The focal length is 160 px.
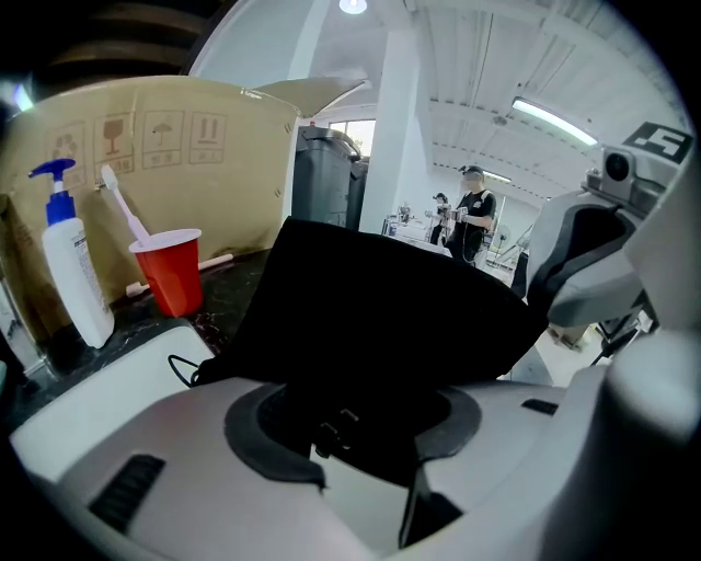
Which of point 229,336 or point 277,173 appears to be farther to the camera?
point 277,173

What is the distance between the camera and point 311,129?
1.979 feet

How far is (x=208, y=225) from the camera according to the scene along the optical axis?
0.201 meters

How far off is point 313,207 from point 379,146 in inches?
28.88

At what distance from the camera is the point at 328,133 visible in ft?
2.092

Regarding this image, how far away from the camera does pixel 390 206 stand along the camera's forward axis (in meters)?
1.131

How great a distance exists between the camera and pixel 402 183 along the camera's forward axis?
3.681ft

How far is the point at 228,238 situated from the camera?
0.244m

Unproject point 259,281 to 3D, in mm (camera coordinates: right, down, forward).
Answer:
(-129, 1, 214)

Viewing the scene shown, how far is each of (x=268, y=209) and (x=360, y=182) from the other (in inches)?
46.53

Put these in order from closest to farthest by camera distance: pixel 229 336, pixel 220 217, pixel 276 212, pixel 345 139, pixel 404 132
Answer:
1. pixel 229 336
2. pixel 220 217
3. pixel 276 212
4. pixel 345 139
5. pixel 404 132

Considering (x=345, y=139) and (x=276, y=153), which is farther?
(x=345, y=139)

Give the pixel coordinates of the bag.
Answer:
[383,297]

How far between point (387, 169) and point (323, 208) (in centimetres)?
60.4

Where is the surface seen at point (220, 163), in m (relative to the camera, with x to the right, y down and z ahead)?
(-0.186, -0.166, 0.170)

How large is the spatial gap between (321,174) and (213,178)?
2.265 feet

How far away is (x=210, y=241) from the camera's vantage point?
21.7 cm

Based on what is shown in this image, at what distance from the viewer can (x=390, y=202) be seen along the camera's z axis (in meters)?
1.121
